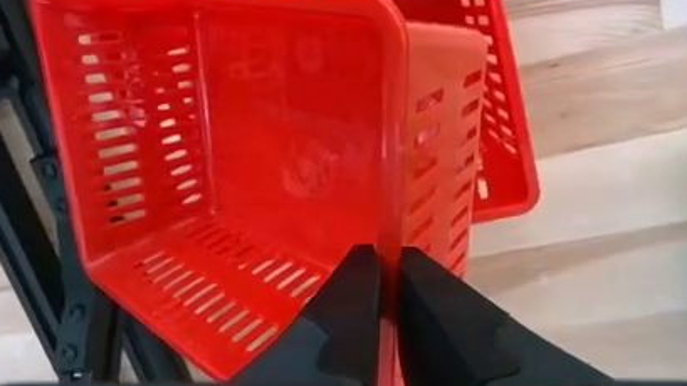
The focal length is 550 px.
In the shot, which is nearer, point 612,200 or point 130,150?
point 130,150

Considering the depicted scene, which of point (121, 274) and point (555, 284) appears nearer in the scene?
point (121, 274)

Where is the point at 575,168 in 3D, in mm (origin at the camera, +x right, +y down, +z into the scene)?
(110, -12, 258)

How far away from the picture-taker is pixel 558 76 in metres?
0.245

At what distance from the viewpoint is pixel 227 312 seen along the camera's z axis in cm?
16.2

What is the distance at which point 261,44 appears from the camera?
171 millimetres

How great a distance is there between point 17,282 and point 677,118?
13.88 inches

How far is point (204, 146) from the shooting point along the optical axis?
195mm

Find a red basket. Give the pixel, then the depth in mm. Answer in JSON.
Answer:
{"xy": [215, 170], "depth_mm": 197}

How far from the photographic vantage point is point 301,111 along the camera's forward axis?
169mm

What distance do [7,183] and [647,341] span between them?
0.351 m

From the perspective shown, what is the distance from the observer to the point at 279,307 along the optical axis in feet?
0.538

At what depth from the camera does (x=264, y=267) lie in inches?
7.07

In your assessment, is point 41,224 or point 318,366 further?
point 41,224

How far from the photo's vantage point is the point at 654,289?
271mm

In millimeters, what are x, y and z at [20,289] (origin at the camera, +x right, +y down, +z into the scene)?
(-184, 55, 309)

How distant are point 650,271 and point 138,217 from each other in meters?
0.238

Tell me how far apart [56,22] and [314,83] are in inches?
3.05
